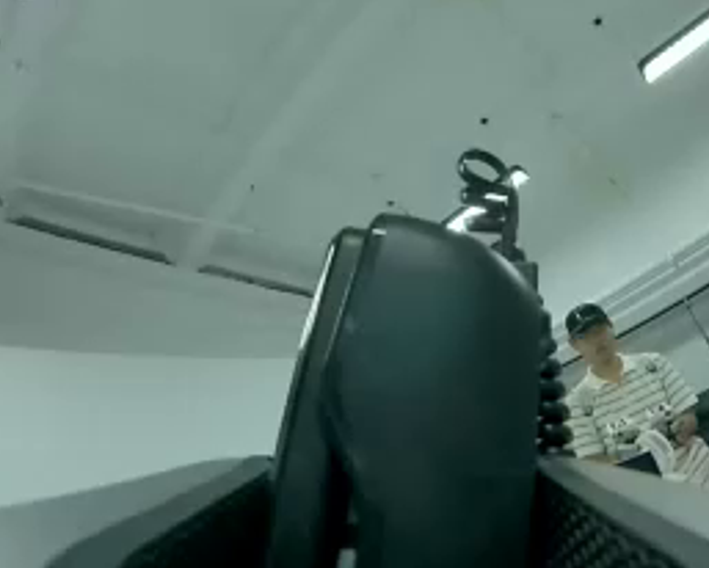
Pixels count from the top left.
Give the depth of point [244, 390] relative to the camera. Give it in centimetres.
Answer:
about 291.4 cm
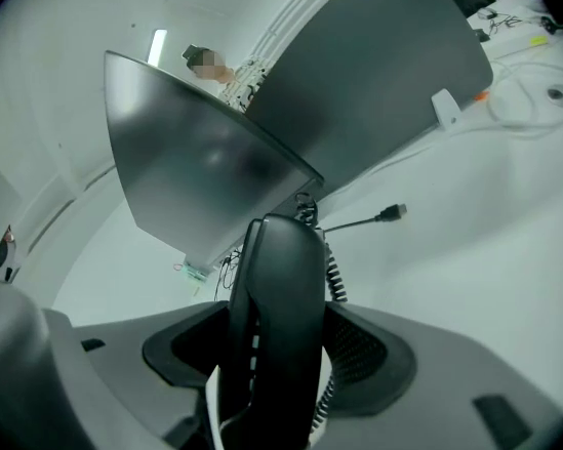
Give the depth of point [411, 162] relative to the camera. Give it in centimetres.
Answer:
about 21.3 cm
